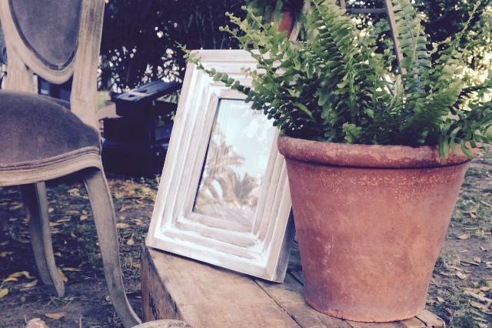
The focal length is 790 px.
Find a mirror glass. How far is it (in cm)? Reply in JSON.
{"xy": [234, 164], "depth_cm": 121.5}
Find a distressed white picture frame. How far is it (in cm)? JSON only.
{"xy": [187, 172], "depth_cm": 123.8}
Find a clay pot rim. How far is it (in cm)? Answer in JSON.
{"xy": [367, 154], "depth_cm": 93.0}
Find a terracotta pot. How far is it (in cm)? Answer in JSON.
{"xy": [369, 224], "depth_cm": 95.2}
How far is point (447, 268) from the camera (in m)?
1.667
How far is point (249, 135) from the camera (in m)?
1.212
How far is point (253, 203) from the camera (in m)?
1.162
